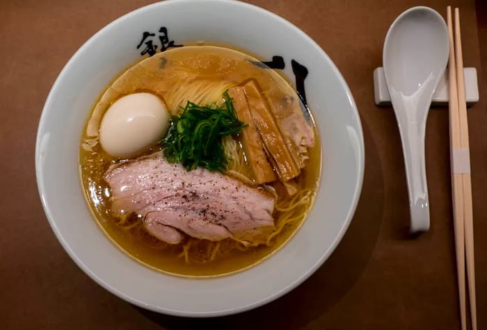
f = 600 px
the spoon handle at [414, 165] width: 0.014 m
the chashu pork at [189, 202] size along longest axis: 0.124 m
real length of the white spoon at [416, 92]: 0.170 m
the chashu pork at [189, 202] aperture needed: 0.055 m
